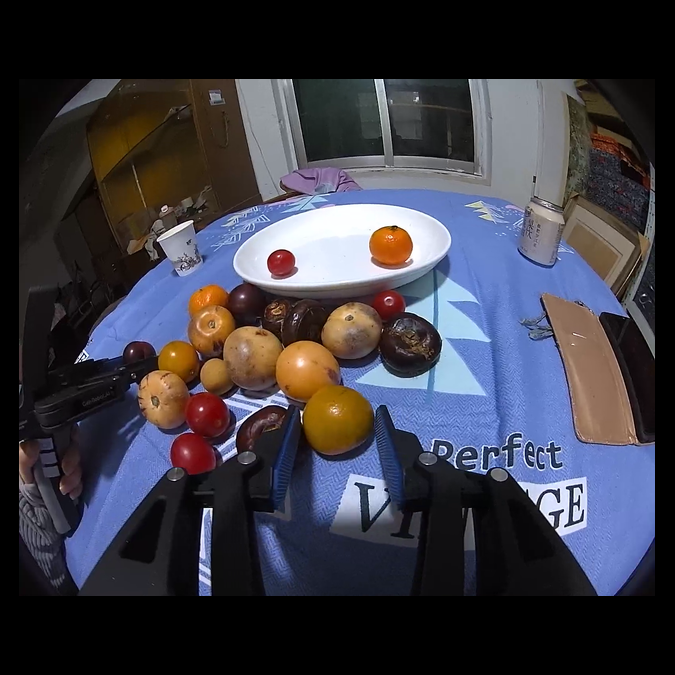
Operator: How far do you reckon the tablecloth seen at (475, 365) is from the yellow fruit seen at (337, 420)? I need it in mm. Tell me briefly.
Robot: Around 111 mm.
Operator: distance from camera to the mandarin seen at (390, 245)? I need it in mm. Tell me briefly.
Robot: Looks like 223 mm.
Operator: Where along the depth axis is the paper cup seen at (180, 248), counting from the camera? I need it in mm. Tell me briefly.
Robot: Approximately 317 mm.
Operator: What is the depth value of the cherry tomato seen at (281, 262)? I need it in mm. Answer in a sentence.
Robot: It's about 242 mm away.
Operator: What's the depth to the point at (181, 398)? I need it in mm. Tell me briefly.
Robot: 144 mm from the camera.
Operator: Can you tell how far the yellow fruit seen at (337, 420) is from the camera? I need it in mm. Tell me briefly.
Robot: Close to 112 mm.
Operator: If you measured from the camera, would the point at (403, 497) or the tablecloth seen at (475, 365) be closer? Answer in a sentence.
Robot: The point at (403, 497) is nearer the lens.
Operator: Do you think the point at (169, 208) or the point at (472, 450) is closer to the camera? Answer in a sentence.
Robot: The nearer one is the point at (472, 450).
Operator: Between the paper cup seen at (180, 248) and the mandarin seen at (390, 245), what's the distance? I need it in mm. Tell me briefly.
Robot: approx 331 mm
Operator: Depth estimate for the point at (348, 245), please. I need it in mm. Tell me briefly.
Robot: Depth: 300 mm.
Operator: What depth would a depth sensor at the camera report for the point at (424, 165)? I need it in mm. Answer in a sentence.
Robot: The depth is 1056 mm.
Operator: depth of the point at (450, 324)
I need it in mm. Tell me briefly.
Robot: Estimated at 189 mm.
